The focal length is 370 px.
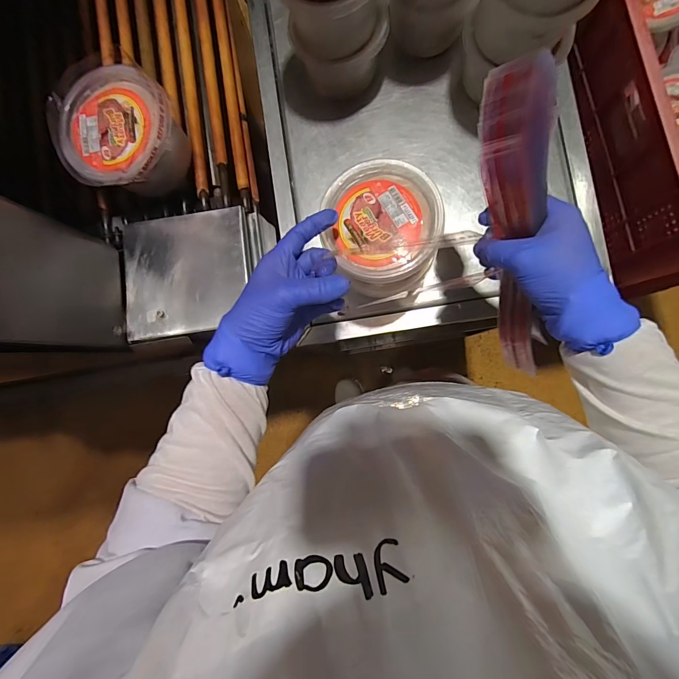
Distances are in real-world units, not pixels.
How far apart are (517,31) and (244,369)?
1.464 feet

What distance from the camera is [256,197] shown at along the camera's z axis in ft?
1.62

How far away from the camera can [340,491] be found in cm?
18.5

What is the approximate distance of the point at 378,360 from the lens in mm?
1352

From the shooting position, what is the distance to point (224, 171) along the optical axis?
1.493 ft

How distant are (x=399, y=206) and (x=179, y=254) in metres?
0.26

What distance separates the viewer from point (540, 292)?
275 mm

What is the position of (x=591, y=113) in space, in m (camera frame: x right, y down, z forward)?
(0.456, -0.409, 0.667)

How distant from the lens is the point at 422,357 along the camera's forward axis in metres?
1.35

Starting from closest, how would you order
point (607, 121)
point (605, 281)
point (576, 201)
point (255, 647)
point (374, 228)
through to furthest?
1. point (255, 647)
2. point (605, 281)
3. point (374, 228)
4. point (576, 201)
5. point (607, 121)

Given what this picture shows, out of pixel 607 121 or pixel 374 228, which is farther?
pixel 607 121

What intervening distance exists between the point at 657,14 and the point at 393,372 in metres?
1.03

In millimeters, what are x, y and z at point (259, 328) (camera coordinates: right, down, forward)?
(-63, -9, 289)

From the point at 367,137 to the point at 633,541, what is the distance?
520mm

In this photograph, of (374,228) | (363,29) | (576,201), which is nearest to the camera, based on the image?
(374,228)

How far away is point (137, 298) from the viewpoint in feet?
1.42

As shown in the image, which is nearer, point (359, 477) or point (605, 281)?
point (359, 477)

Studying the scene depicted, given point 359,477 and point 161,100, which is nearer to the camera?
point 359,477

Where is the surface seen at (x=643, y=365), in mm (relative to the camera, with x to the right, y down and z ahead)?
(208, 18, 253)

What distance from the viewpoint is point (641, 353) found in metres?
0.25

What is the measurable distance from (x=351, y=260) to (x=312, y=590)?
286 mm

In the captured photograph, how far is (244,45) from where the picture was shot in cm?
57.8

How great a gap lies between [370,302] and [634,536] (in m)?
0.38
